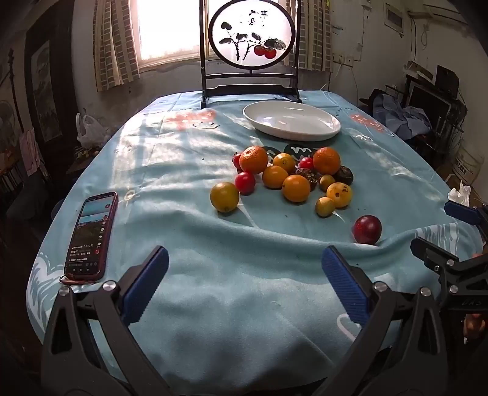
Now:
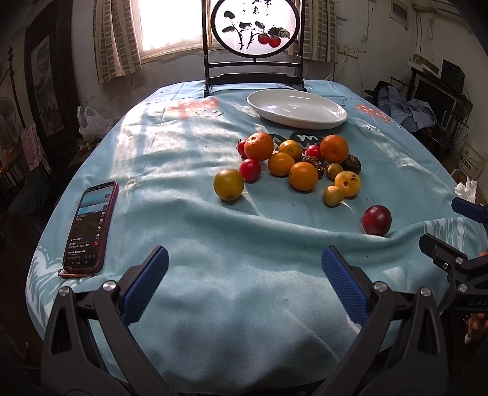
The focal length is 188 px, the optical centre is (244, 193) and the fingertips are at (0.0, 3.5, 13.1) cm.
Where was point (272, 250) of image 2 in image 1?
[266, 259]
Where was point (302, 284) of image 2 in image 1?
[294, 290]
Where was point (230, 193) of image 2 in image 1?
[226, 205]
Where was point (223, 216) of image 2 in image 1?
[219, 227]
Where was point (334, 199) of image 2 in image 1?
[326, 210]
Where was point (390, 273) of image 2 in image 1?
[380, 279]
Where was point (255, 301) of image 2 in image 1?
[250, 306]
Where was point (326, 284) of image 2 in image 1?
[317, 290]
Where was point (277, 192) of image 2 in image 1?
[271, 203]
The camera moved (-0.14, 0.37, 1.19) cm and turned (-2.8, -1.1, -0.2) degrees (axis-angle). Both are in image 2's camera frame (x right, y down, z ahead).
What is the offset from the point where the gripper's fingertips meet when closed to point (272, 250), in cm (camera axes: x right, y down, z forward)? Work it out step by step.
Match in image 1: (266, 259)
Lens distortion: small
Corrected for the turn = (266, 259) rotated by (2.8, 1.1, 0.2) degrees = (269, 249)
Parallax in x = 269 - 272 = -3 px, too small to triangulate
Estimated depth ≈ 18.4 cm
Right of the camera ≈ 2.9 cm
Down from the camera ≈ 5.8 cm
Offset = (right, down, depth) - fingertips = (2.9, 5.8, 18.4) - (0.0, 3.5, 13.1) = (2.9, 2.3, 5.3) cm
Is that point where the fingertips would close? no
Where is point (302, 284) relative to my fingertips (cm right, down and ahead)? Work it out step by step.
Match in image 1: (294, 290)
Lens distortion: too large to triangulate
Estimated depth ≈ 14.8 cm
Right of the camera ≈ 5.2 cm
Down from the camera ≈ 8.2 cm
Offset = (right, down, depth) - fingertips = (5.2, 8.2, 14.8) - (0.0, 3.5, 13.1) = (5.2, 4.7, 1.7) cm
Is that point where the fingertips would close? no
